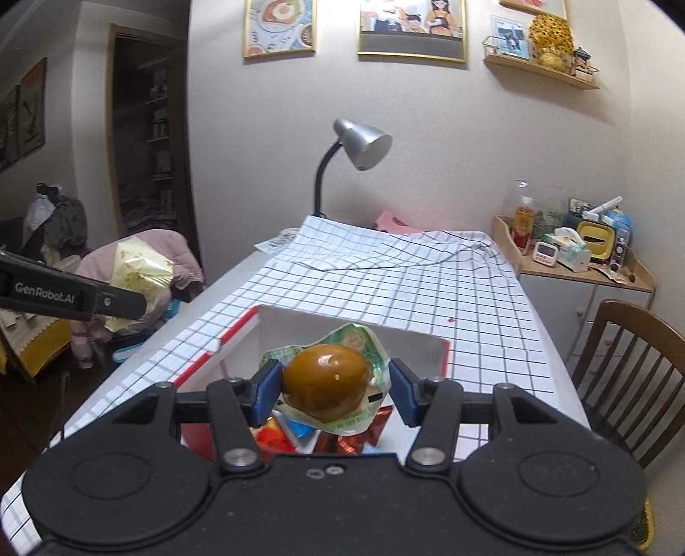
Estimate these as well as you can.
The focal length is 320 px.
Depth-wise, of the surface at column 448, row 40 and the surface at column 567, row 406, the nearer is the surface at column 567, row 406.
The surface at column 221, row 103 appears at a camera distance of 1.085 m.
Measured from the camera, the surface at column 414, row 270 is 0.844 m away.
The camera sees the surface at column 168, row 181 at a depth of 2.918 m.
